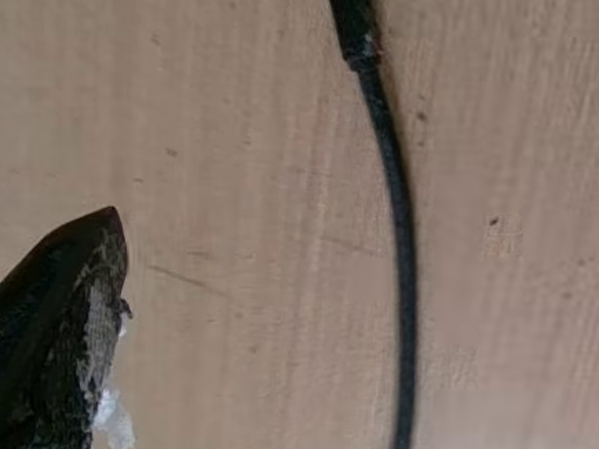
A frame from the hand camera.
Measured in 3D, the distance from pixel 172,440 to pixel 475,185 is 11.0cm.
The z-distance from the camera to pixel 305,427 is 24.3cm.
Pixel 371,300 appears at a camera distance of 23.1cm.
